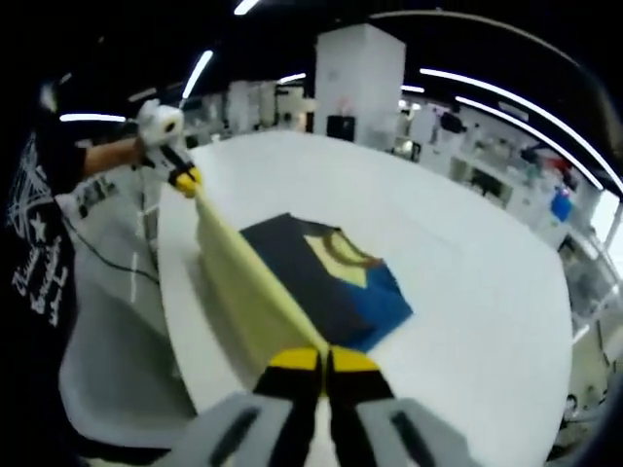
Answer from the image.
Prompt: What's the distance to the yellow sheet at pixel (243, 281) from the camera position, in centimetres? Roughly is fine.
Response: Depth: 17 cm.

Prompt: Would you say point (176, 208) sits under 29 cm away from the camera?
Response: No

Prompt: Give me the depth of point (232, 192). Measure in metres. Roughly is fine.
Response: Close to 0.59 m.

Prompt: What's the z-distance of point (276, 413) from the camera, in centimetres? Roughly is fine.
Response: Somewhere near 5 cm.

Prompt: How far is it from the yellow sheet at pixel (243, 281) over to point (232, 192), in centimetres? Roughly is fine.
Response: Roughly 51 cm in a straight line.

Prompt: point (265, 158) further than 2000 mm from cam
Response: No

